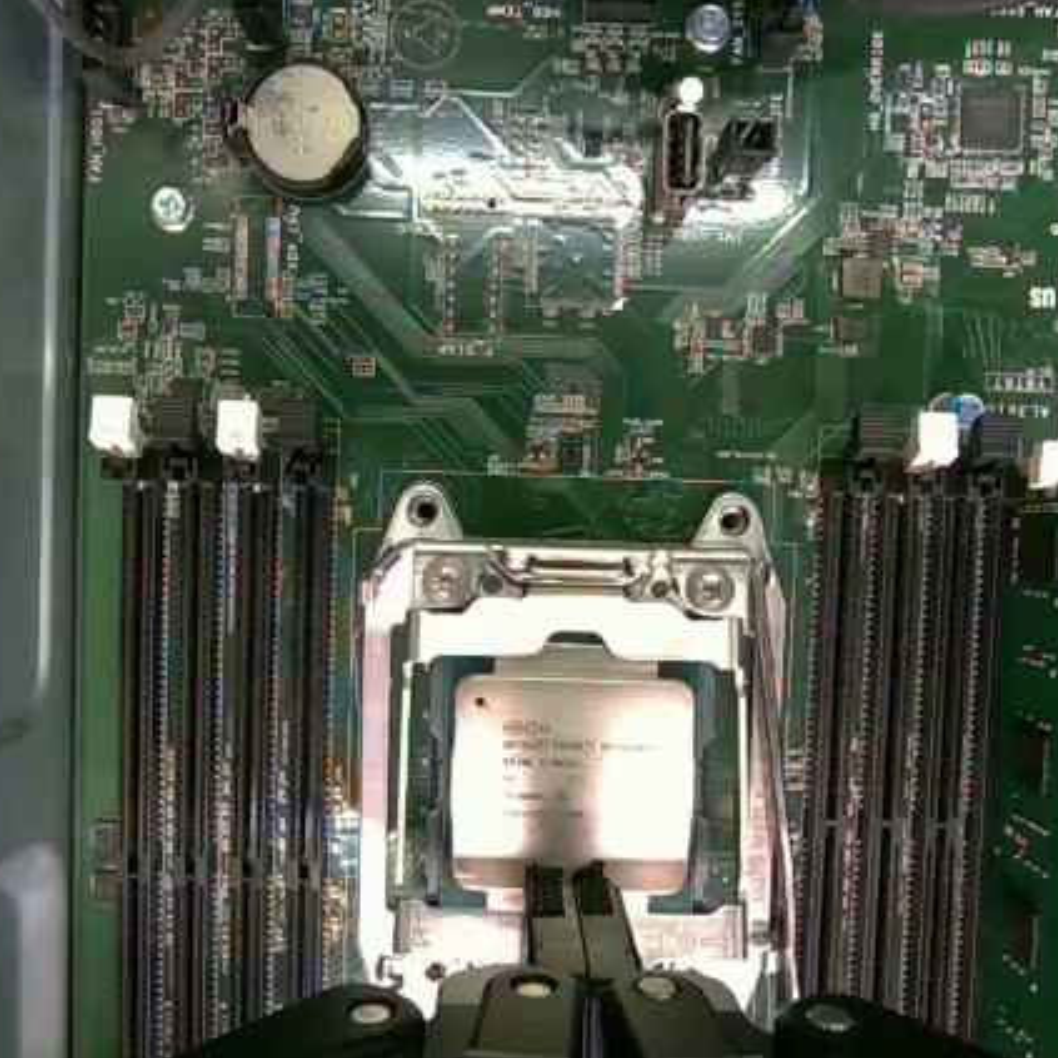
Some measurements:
**Compared to 6 cm, is the cpu wider? Reply YES or NO.**
NO.

**Guess how far the cpu is from the lens. [centimetres] A rough figure will do. Tell me briefly.**
Roughly 18 cm.

**Depth to the metal-framed socket, please. [centimetres] A rough figure will do. Tell me briefly.**
Around 18 cm.

**In three-dimensional space, how far apart are the cpu at (566, 769) and the coin battery at (301, 126), in centimetres? A rough figure will do. Tell me briefly.**
Around 12 cm.

**How far off is the coin battery from whoever took this picture, in centimetres? A rough figure will do. Answer in a sentence.**
That's 17 cm.

